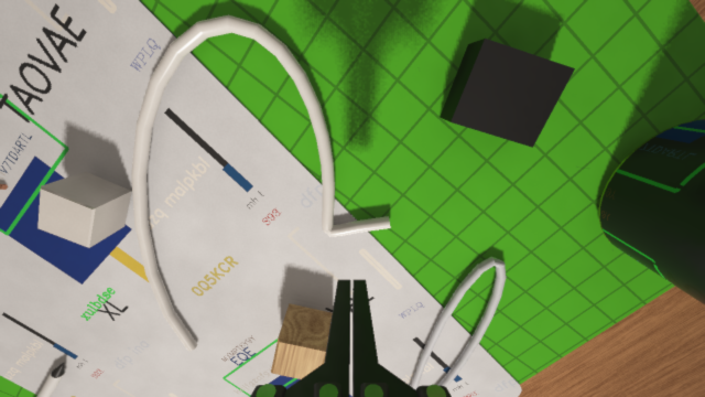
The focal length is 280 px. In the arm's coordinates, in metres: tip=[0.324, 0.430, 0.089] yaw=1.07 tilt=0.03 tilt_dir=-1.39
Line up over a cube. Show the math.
Cube: at (301, 342)
Where the gripper would land: (354, 232)
Error right in the picture ≈ -0.028 m
Error up in the picture ≈ -0.054 m
Picture right, in the arm's axes = (cos(yaw), sin(yaw)) = (cos(1.07), sin(1.07)) = (0.480, 0.877)
Picture up, in the arm's axes = (-sin(yaw), cos(yaw)) = (-0.877, 0.480)
Move = error right × picture right + error up × picture up = -0.028 × (0.480, 0.877) + (-0.054) × (-0.877, 0.480) = (0.034, -0.050) m
New position = tip + move = (0.324, 0.430) + (0.034, -0.050) = (0.358, 0.380) m
Distance to move = √(0.034² + (-0.050)²) = 0.060 m
Lined up already (within 0.02 m)? 0.060 ≥ 0.02, so no
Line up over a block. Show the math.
Block: at (505, 92)
Where the gripper would land: (354, 232)
Error right in the picture ≈ 0.062 m
Error up in the picture ≈ 0.075 m
Picture right, in the arm's axes = (cos(yaw), sin(yaw)) = (cos(1.07), sin(1.07)) = (0.480, 0.877)
Picture up, in the arm's axes = (-sin(yaw), cos(yaw)) = (-0.877, 0.480)
Move = error right × picture right + error up × picture up = 0.062 × (0.480, 0.877) + 0.075 × (-0.877, 0.480) = (-0.036, 0.090) m
New position = tip + move = (0.324, 0.430) + (-0.036, 0.090) = (0.288, 0.520) m
Distance to move = √((-0.036)² + 0.090²) = 0.097 m
Lined up already (within 0.02 m)? 0.097 ≥ 0.02, so no
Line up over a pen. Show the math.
Pen: at (52, 381)
Where the gripper would land: (354, 232)
Error right in the picture ≈ -0.217 m
Error up in the picture ≈ -0.121 m
Picture right, in the arm's axes = (cos(yaw), sin(yaw)) = (cos(1.07), sin(1.07)) = (0.480, 0.877)
Picture up, in the arm's axes = (-sin(yaw), cos(yaw)) = (-0.877, 0.480)
Move = error right × picture right + error up × picture up = -0.217 × (0.480, 0.877) + (-0.121) × (-0.877, 0.480) = (0.002, -0.248) m
New position = tip + move = (0.324, 0.430) + (0.002, -0.248) = (0.326, 0.182) m
Distance to move = √(0.002² + (-0.248)²) = 0.248 m
Lined up already (within 0.02 m)? 0.248 ≥ 0.02, so no
